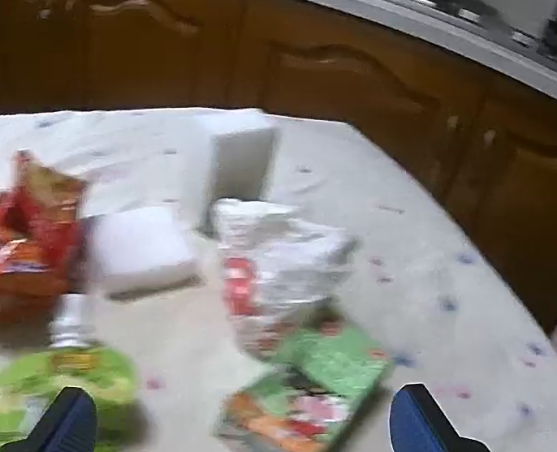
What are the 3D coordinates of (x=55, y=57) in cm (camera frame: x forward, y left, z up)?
(105.9, 51.8, 41.0)

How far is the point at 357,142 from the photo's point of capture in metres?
0.52

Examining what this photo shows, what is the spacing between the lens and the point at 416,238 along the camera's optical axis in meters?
0.39

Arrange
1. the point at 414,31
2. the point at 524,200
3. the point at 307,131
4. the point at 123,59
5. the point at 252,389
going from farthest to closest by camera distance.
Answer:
the point at 123,59
the point at 524,200
the point at 414,31
the point at 307,131
the point at 252,389

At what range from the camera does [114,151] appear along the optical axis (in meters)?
0.41

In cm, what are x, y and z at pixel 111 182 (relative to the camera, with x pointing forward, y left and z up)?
(37.1, 12.8, 3.5)

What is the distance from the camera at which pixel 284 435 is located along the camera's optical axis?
0.20m

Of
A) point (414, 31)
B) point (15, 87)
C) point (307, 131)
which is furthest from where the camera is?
point (15, 87)

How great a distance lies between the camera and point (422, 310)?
329mm

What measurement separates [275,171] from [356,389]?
242 mm

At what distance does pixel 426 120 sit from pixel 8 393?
2.601 feet

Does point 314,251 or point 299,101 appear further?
point 299,101

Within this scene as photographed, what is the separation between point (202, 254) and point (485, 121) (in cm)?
65.8

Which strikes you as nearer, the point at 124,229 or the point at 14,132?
the point at 124,229

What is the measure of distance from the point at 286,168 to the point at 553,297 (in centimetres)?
73.4

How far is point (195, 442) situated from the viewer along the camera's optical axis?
214 mm

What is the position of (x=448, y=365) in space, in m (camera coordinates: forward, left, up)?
(0.292, -0.107, -0.085)

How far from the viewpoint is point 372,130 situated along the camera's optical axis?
35.00 inches

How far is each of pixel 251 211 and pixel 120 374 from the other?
107mm

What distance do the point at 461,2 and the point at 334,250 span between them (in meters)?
1.18

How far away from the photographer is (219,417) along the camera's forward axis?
0.23 meters

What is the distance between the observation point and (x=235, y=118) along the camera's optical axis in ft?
1.04

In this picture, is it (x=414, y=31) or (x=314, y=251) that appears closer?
(x=314, y=251)
